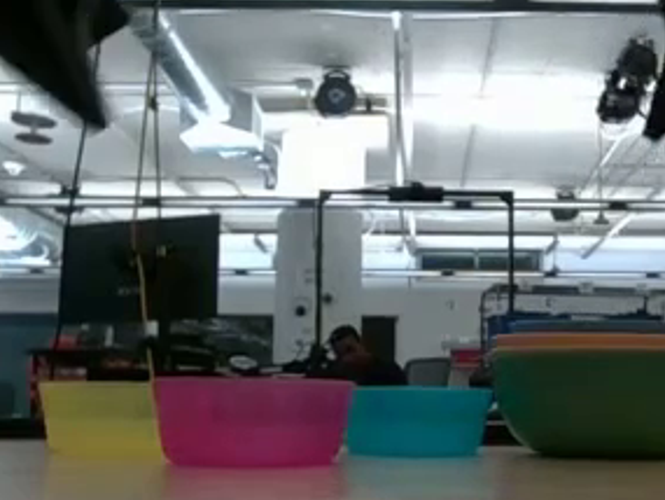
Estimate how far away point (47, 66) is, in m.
0.35
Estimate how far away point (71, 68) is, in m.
0.35
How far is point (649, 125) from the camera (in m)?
0.47
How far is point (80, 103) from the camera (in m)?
0.36
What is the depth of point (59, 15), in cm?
38.2
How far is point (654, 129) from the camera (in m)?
0.47
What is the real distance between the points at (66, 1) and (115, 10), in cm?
5.7
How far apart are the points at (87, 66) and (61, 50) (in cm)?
2.9
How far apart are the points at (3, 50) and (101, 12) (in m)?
0.12
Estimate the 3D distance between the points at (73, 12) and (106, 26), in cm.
7.7
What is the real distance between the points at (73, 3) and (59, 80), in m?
0.06
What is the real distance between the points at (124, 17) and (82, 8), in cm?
6.3
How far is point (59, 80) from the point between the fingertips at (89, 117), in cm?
2.2
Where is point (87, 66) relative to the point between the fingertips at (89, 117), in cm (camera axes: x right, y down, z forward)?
-0.5, -2.8, 0.8
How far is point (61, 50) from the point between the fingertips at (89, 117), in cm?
3.3
